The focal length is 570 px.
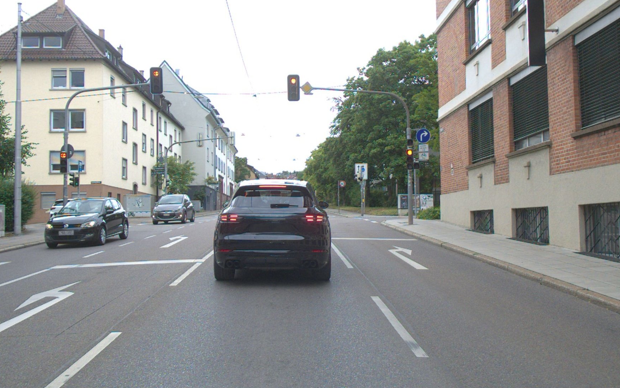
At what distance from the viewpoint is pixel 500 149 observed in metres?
18.0

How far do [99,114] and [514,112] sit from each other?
108 ft

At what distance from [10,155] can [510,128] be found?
67.7 ft

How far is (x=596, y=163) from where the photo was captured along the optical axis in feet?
40.8

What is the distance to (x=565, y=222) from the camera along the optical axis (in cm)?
1380

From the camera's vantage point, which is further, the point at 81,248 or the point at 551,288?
the point at 81,248

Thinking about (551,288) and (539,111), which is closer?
(551,288)

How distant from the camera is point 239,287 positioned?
30.0 ft

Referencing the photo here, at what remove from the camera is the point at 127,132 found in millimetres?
47928

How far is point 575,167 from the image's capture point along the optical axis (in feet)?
43.8

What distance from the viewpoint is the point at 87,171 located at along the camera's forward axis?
136 feet

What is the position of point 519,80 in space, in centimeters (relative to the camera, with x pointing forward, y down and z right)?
(1655, -312, 604)

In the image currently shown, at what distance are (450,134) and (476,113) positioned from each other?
8.86 ft

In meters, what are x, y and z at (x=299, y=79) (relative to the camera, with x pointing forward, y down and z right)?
(23.86, -4.55, -0.43)

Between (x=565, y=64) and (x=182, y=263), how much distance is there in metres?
9.94

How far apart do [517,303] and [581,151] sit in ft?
21.2

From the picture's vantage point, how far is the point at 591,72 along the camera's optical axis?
12864 mm

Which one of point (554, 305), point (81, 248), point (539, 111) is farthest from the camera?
point (81, 248)

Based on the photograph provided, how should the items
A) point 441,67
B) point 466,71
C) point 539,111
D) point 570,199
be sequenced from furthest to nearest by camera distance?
point 441,67 > point 466,71 > point 539,111 > point 570,199

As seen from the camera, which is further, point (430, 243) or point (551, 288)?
point (430, 243)

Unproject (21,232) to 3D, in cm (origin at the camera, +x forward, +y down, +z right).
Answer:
(2207, 143, -1113)

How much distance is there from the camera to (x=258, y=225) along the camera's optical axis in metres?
8.93

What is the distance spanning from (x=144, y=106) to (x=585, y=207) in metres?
47.5
